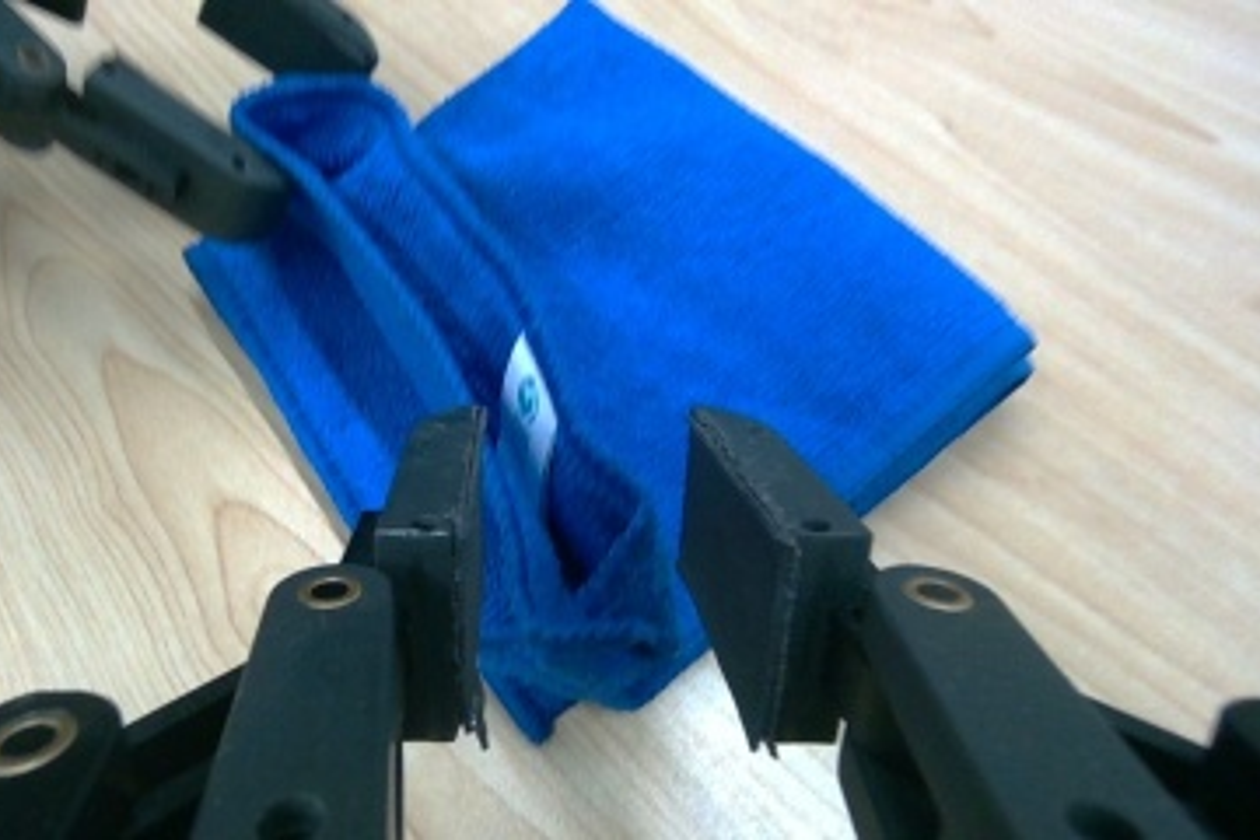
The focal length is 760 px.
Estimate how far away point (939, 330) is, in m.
0.155
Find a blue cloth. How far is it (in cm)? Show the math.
Position in the image: (596, 218)
Edges: (332, 495), (764, 127)
Size in pixels = √((764 − 332)² + (495 − 127)²) = 567 px
Actual size ≈ 13.5 cm
Distance from the camera = focal length × actual size / size in pixels = 760 × 13.5 / 567 = 18.1 cm
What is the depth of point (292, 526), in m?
0.164
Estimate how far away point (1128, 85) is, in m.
0.235
